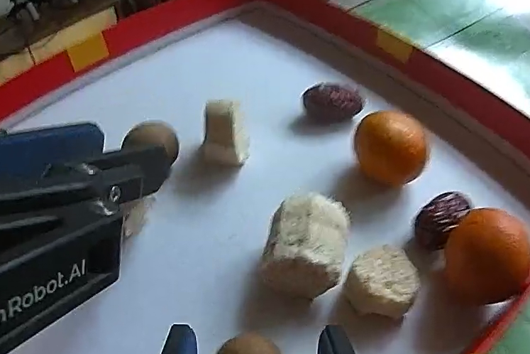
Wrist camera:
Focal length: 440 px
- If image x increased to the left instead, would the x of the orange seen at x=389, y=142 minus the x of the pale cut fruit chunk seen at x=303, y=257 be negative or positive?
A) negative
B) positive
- A
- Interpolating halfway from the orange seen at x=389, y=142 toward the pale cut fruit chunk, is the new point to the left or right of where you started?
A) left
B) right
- A
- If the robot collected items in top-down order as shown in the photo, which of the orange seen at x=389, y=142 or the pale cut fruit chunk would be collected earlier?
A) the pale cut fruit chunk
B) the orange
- B
